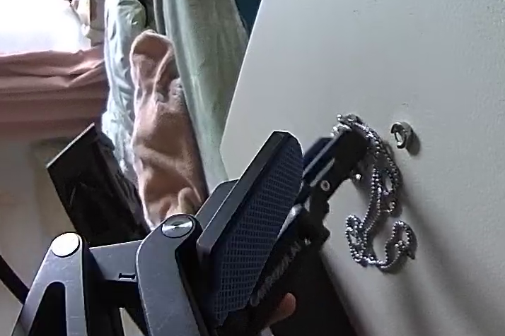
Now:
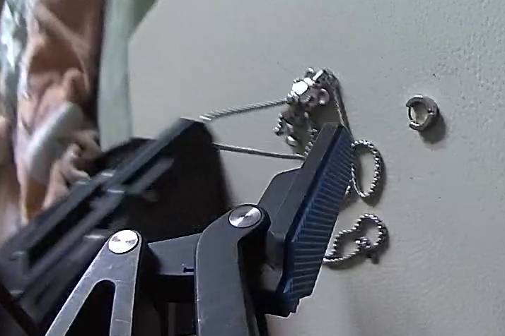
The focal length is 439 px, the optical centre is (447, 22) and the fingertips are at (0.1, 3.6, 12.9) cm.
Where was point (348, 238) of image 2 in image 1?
[393, 244]
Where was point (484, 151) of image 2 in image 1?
[471, 156]
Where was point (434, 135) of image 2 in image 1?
[415, 150]
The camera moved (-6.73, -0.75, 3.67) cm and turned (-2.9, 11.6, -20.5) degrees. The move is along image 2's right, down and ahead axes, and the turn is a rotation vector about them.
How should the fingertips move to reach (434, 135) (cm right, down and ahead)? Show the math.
In image 1: (415, 150)
Lens distortion: small
With the camera's turn undone = (415, 150) rotated by (2.9, -11.6, 20.5) degrees = (285, 96)
Disparity in x = 285 - 434 = -149 px
Pixels from centre = 285 - 447 = -162 px
Depth = (focal length * move right - pixels from centre * move ahead) / disparity = (439 * (-6.73) - (-162) * 3.67) / (-149) = (-2954.47 - (-594.54)) / (-149) = -2359.93 / (-149) = 15.8 cm
Right of the camera = (x - centre x) * depth / focal length = (434 - 447) * 15.8 / 439 = -0.5 cm
Down from the camera = (y - centre y) * depth / focal length = (135 - 22) * 15.8 / 439 = 4.1 cm
Offset = (right, down, depth) - fingertips = (-0.5, 4.1, 15.8) - (0.1, 3.6, 12.9) = (-0.6, 0.5, 2.9) cm
Between the fingers? no
